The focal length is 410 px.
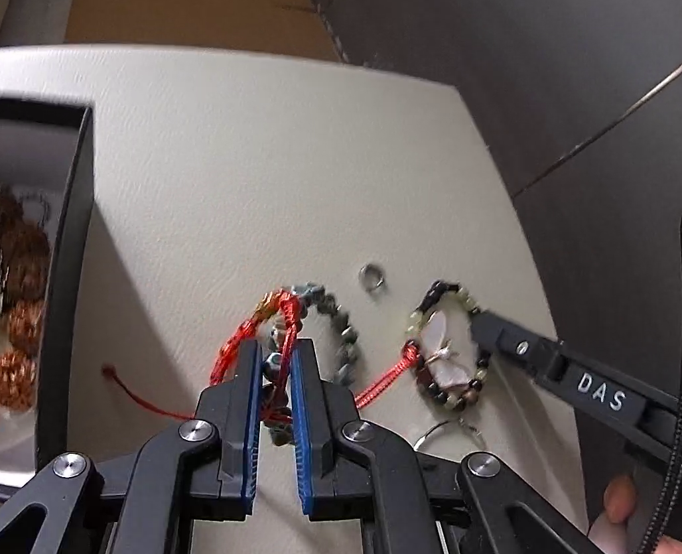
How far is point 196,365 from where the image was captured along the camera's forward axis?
0.470 ft

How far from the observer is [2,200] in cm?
10.4

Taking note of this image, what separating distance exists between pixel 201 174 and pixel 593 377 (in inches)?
6.86

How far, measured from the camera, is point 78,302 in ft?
0.420

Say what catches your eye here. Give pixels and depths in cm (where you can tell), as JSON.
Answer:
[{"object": "open black box", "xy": [65, 289]}, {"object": "small silver ring", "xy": [370, 277]}, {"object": "grey stone bead bracelet", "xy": [337, 322]}, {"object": "red braided cord bracelet", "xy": [264, 329]}, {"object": "white bench", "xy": [271, 156], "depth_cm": 19.1}]

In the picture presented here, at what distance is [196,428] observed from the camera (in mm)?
77

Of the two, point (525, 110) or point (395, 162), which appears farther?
point (525, 110)

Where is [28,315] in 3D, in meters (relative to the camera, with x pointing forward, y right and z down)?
(0.094, -0.091, 0.013)

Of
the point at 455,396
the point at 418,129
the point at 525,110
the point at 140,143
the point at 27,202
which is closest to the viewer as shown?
the point at 27,202

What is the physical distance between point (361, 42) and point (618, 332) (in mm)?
815

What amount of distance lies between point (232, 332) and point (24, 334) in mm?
80

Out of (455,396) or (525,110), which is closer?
(455,396)

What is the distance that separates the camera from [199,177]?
16.9 centimetres

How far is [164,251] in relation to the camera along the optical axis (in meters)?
0.151

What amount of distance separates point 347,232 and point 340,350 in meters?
0.058

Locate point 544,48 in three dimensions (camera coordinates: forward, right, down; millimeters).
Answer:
(508, 334, -340)

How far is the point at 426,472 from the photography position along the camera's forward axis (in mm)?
76

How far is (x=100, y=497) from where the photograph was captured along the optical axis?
58 mm
